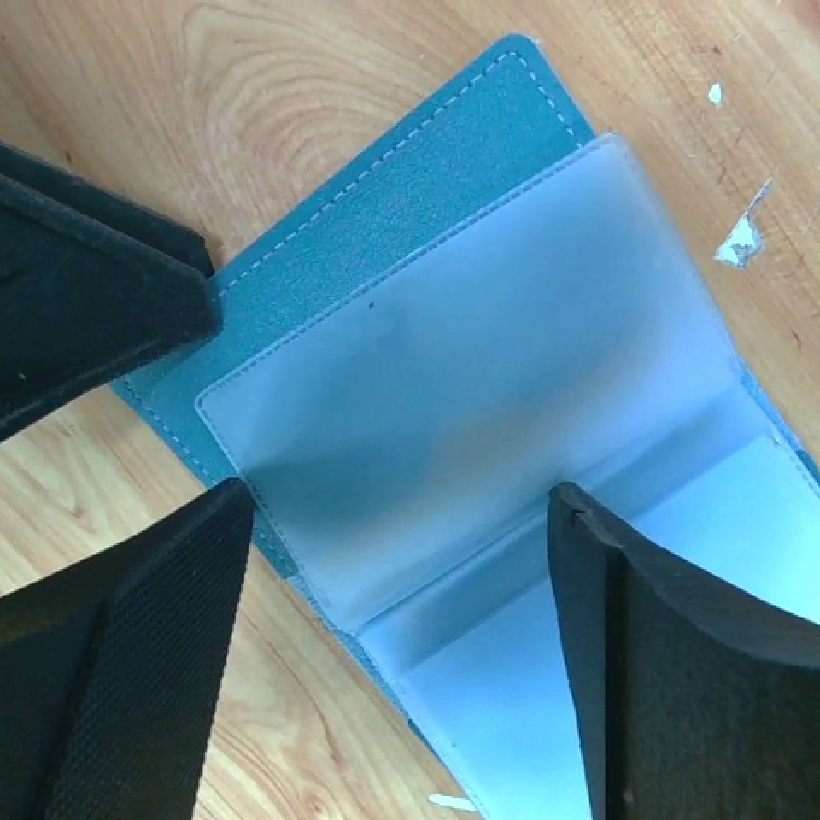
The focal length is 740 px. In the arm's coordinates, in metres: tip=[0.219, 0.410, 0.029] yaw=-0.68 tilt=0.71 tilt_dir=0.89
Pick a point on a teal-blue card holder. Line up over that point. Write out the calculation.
Teal-blue card holder: pixel (395, 188)
Going straight down, the gripper lands at: (399, 501)
Gap right in the image ≈ -0.001 m
Gap up in the image ≈ 0.061 m
Image right, in the arm's axes = (cos(yaw), sin(yaw)) = (cos(-0.68), sin(-0.68)) = (0.778, -0.629)
Image up, in the arm's axes = (-sin(yaw), cos(yaw)) = (0.629, 0.778)
Move = gap right · image right + gap up · image up = -0.001 · (0.778, -0.629) + 0.061 · (0.629, 0.778) = (0.038, 0.048) m
Target = tip + move = (0.219, 0.410) + (0.038, 0.048) = (0.257, 0.458) m
Distance to move = √(0.038² + 0.048²) = 0.061 m
Lined up to begin with (within 0.02 m)? 0.061 ≥ 0.02, so no
